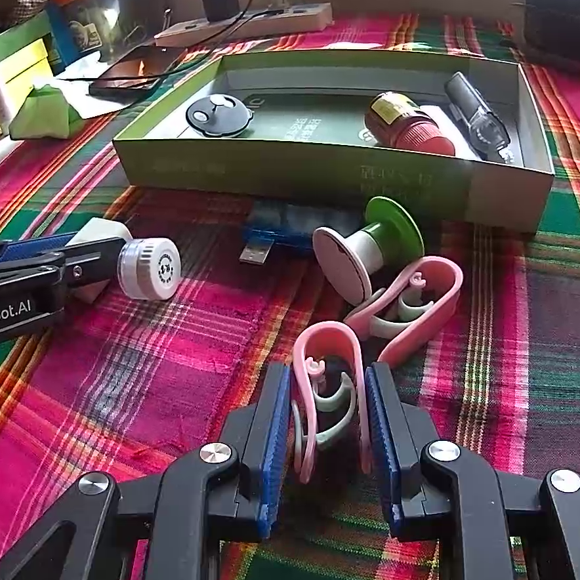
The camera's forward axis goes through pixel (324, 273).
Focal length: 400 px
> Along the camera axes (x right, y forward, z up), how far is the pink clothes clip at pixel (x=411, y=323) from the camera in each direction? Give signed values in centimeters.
3.0, 13.6, -1.7
